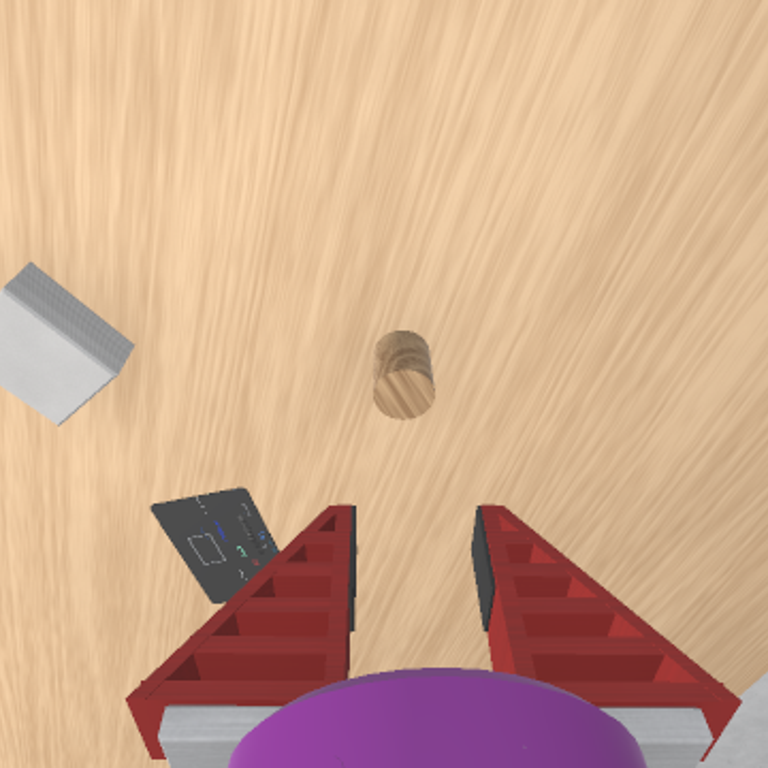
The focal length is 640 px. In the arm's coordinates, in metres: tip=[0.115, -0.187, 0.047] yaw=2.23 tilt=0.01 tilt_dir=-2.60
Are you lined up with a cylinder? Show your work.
Cylinder: at (402, 376)
Going straight down, the gripper lands at: (397, 284)
Gap right in the image ≈ 0.001 m
Gap up in the image ≈ -0.025 m
Image right, in the arm's axes = (cos(yaw), sin(yaw)) = (cos(2.23), sin(2.23)) = (-0.612, 0.790)
Image up, in the arm's axes = (-sin(yaw), cos(yaw)) = (-0.790, -0.612)
Move = gap right × image right + gap up × image up = 0.001 × (-0.612, 0.790) + (-0.025) × (-0.790, -0.612) = (0.019, 0.016) m
New position = tip + move = (0.115, -0.187) + (0.019, 0.016) = (0.134, -0.171) m
Distance to move = √(0.019² + 0.016²) = 0.025 m
Lined up (within 0.02 m)? 0.025 ≥ 0.02, so no
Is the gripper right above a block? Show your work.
Block: at (43, 346)
Going straight down, the gripper lands at: (397, 284)
Gap right in the image ≈ -0.137 m
Gap up in the image ≈ -0.014 m
Image right, in the arm's axes = (cos(yaw), sin(yaw)) = (cos(2.23), sin(2.23)) = (-0.612, 0.790)
Image up, in the arm's axes = (-sin(yaw), cos(yaw)) = (-0.790, -0.612)
Move = gap right × image right + gap up × image up = -0.137 × (-0.612, 0.790) + (-0.014) × (-0.790, -0.612) = (0.095, -0.100) m
New position = tip + move = (0.115, -0.187) + (0.095, -0.100) = (0.210, -0.287) m
Distance to move = √(0.095² + (-0.100)²) = 0.138 m
Lined up (within 0.02 m)? 0.138 ≥ 0.02, so no
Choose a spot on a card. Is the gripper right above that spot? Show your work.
Card: at (218, 538)
Going straight down, the gripper lands at: (397, 284)
Gap right in the image ≈ -0.094 m
Gap up in the image ≈ -0.151 m
Image right, in the arm's axes = (cos(yaw), sin(yaw)) = (cos(2.23), sin(2.23)) = (-0.612, 0.790)
Image up, in the arm's axes = (-sin(yaw), cos(yaw)) = (-0.790, -0.612)
Move = gap right × image right + gap up × image up = -0.094 × (-0.612, 0.790) + (-0.151) × (-0.790, -0.612) = (0.177, 0.018) m
New position = tip + move = (0.115, -0.187) + (0.177, 0.018) = (0.292, -0.169) m
Distance to move = √(0.177² + 0.018²) = 0.178 m
Lined up (within 0.02 m)? 0.178 ≥ 0.02, so no
